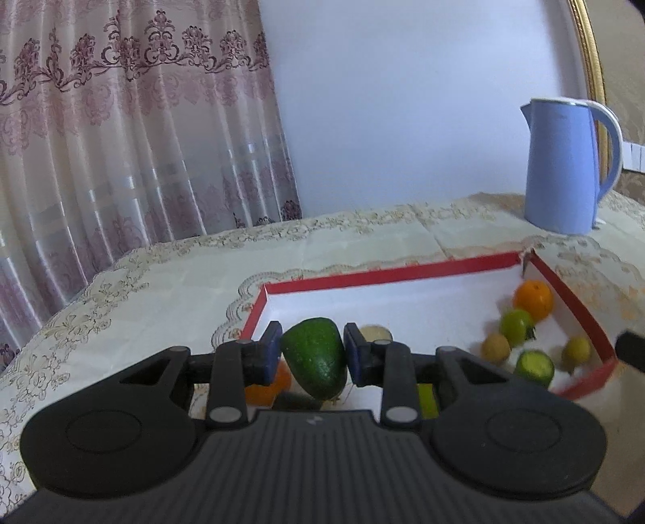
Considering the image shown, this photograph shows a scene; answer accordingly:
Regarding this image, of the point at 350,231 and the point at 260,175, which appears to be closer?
the point at 350,231

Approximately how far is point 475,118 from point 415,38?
36.3 centimetres

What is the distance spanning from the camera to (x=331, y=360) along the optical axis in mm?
126

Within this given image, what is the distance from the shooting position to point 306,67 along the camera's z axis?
105.7 centimetres

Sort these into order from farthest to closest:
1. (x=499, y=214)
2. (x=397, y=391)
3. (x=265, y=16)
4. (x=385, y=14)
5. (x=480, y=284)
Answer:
(x=265, y=16)
(x=385, y=14)
(x=499, y=214)
(x=480, y=284)
(x=397, y=391)

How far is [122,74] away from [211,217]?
58.1 cm

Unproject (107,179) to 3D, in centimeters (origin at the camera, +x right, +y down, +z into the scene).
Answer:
(-59.8, -22.0, 69.8)

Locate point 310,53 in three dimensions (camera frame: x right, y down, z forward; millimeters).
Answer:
(-15, -821, 1018)

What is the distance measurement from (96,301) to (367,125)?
1055 mm

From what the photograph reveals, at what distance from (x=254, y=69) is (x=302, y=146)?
41.5 centimetres

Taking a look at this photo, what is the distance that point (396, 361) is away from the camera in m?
0.09

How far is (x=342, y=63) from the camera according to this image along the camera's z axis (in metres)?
0.99

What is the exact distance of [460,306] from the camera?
0.29 m

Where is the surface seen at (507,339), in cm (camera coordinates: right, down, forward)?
(17.0, 7.3, 21.7)

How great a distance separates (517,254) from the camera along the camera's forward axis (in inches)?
11.72

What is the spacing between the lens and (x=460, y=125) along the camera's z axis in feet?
2.99

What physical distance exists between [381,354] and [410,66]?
1.11m

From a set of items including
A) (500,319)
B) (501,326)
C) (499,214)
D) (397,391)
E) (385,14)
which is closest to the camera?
(397,391)

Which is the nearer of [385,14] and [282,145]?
[385,14]

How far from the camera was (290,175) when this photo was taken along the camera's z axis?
4.352 feet

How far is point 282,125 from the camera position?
1.23 meters

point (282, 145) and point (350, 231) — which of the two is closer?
point (350, 231)

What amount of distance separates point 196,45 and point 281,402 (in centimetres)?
114.7
